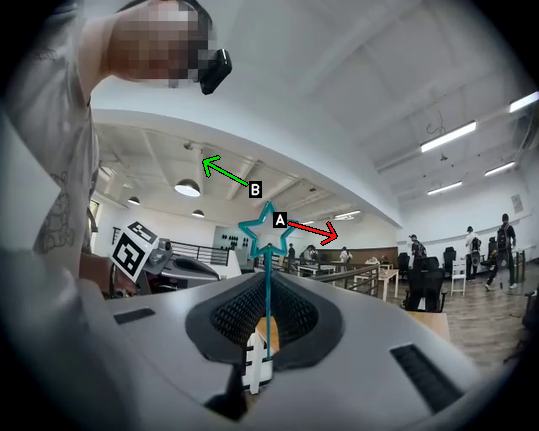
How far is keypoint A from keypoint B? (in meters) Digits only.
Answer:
6.72
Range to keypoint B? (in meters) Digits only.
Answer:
3.71
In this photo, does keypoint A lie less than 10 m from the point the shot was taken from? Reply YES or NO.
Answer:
YES
